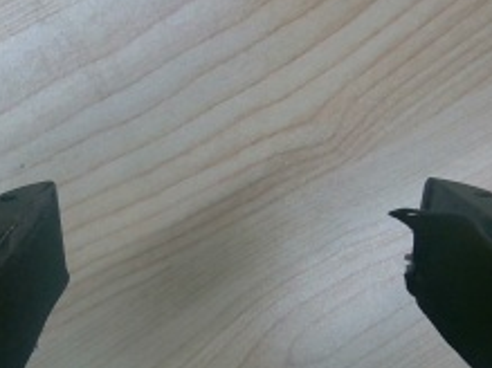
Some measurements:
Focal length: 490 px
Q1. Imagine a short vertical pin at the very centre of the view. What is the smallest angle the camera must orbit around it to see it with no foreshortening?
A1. ~79°

